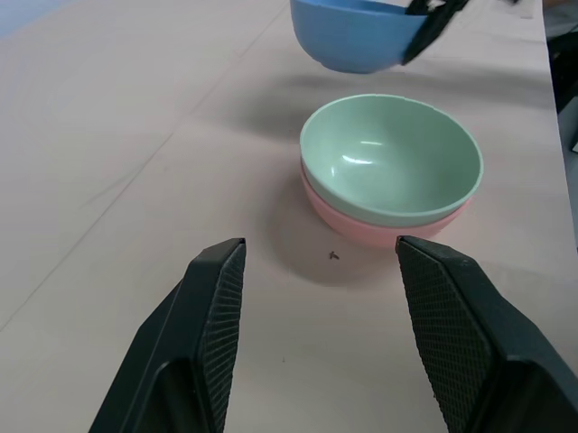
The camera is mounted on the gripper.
The pink bowl at (379,231) is at a depth of 0.235 m.
Between pixel (32,310) and pixel (181,161), the lens is nearest to pixel (32,310).
The distance from the camera to pixel (171,234) comes out to 0.297 m.
The picture puts pixel (330,261) at a depth of 0.273 m.
Pixel (192,100) lies at roughly 0.413 m from the camera.
The camera sees pixel (167,164) at a depth of 0.346 m.
The pink bowl at (379,231) lies at a distance from pixel (171,234) of about 0.170 m.
The segment joining pixel (192,100) and pixel (181,161) has a length of 0.104 m.
